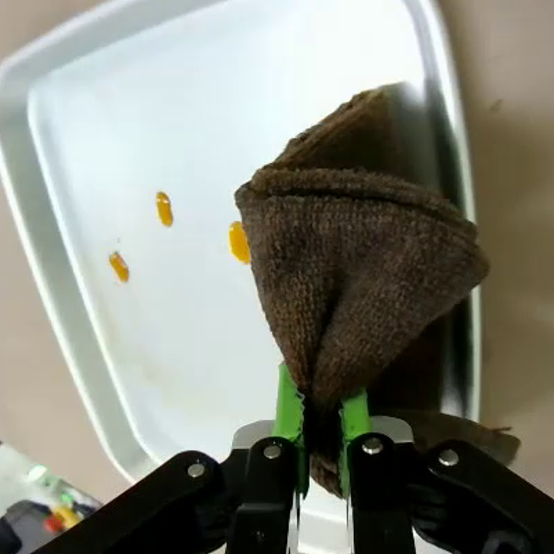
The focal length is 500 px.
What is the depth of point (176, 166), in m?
0.27
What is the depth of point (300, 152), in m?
0.14
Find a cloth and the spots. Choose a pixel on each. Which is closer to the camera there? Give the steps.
Cloth: at (359, 265), depth ≈ 11.3 cm
Spots: at (162, 209), depth ≈ 28.5 cm
Compare the depths: 11.3 < 28.5
Closer to the camera: cloth
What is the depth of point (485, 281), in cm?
19.0
